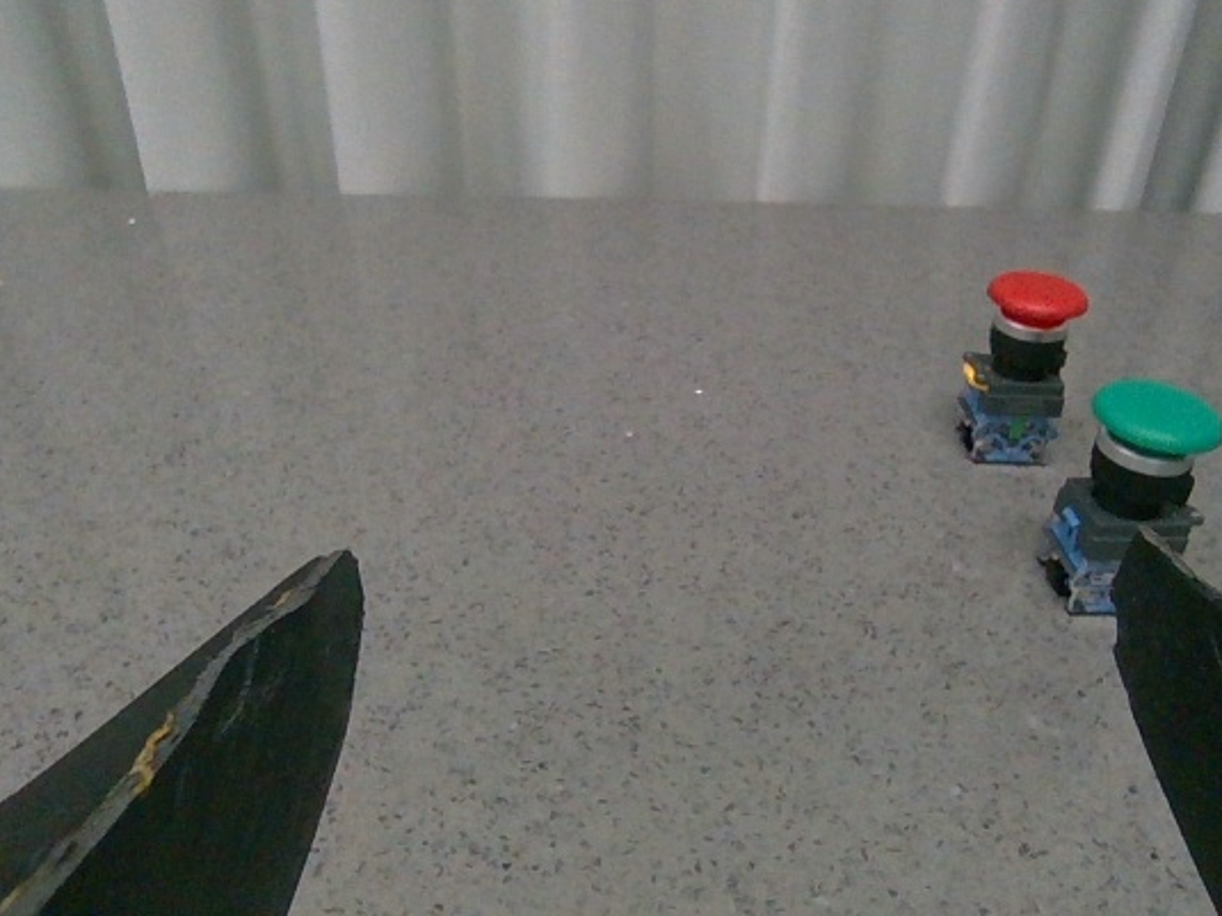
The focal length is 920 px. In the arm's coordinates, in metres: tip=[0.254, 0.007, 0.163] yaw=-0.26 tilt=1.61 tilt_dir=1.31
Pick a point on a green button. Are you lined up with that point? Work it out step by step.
Green button: pixel (1159, 419)
Spot straight below the gripper: below the image
Error right in the image ≈ 0.152 m
Error up in the image ≈ 0.159 m
Image right, in the arm's axes = (cos(yaw), sin(yaw)) = (cos(-0.26), sin(-0.26)) = (0.966, -0.257)
Image up, in the arm's axes = (-sin(yaw), cos(yaw)) = (0.257, 0.966)
Move = error right * image right + error up * image up = 0.152 * (0.966, -0.257) + 0.159 * (0.257, 0.966) = (0.188, 0.115) m
Goal = tip + move = (0.254, 0.007) + (0.188, 0.115) = (0.442, 0.122) m
Length of the move = sqrt(0.188^2 + 0.115^2) = 0.220 m
Lined up (within 0.02 m)? 0.220 >= 0.02, so no
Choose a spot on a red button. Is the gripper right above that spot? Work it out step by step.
Red button: pixel (1042, 300)
Spot straight below the gripper: below the image
Error right in the image ≈ 0.150 m
Error up in the image ≈ 0.248 m
Image right, in the arm's axes = (cos(yaw), sin(yaw)) = (cos(-0.26), sin(-0.26)) = (0.966, -0.257)
Image up, in the arm's axes = (-sin(yaw), cos(yaw)) = (0.257, 0.966)
Move = error right * image right + error up * image up = 0.150 * (0.966, -0.257) + 0.248 * (0.257, 0.966) = (0.209, 0.201) m
Goal = tip + move = (0.254, 0.007) + (0.209, 0.201) = (0.463, 0.208) m
Length of the move = sqrt(0.209^2 + 0.201^2) = 0.290 m
Lined up (within 0.02 m)? 0.290 >= 0.02, so no
